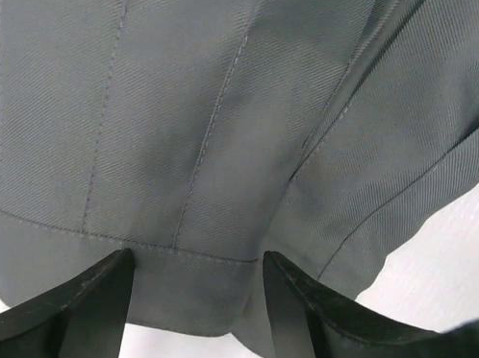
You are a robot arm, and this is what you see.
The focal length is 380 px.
the grey cloth near <218, 107> forward offset from the gripper tips along the approach axis: 29 mm
